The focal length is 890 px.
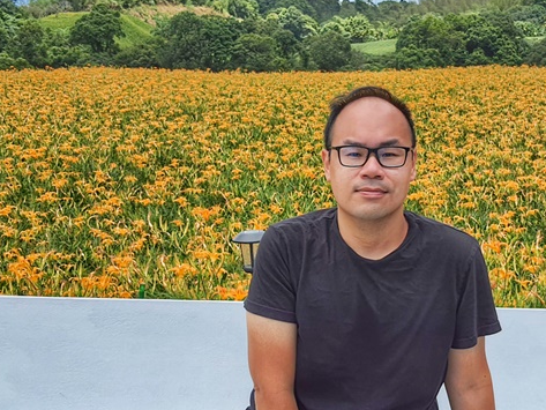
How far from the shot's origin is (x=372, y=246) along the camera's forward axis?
4.70 feet

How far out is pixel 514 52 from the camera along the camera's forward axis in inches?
253

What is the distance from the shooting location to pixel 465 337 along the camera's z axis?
4.71ft

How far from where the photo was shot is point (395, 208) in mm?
1399

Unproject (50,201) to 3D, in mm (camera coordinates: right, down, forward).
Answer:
(-986, -17, 4148)

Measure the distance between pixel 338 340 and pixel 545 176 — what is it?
3.46 metres

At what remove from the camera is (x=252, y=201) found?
4.34 metres

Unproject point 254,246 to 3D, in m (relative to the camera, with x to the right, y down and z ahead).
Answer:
(-0.05, 0.12, 2.55)

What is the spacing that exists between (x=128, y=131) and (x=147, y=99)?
47 cm

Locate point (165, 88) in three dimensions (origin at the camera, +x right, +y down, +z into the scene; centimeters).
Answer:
(-64, -71, 553)

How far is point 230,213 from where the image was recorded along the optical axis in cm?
423

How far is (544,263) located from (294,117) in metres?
2.15

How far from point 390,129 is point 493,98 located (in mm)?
4602

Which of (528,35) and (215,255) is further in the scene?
(528,35)

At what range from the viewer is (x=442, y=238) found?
4.71ft

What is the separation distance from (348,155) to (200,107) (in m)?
4.03

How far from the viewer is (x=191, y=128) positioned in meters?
5.10

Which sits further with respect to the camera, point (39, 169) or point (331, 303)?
point (39, 169)

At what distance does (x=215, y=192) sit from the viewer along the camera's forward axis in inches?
174

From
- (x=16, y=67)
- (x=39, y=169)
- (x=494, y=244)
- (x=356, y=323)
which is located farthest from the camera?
(x=16, y=67)

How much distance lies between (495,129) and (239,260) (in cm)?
249

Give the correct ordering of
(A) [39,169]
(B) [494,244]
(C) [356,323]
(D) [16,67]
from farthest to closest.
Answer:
(D) [16,67] → (A) [39,169] → (B) [494,244] → (C) [356,323]

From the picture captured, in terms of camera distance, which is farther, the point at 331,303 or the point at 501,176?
the point at 501,176
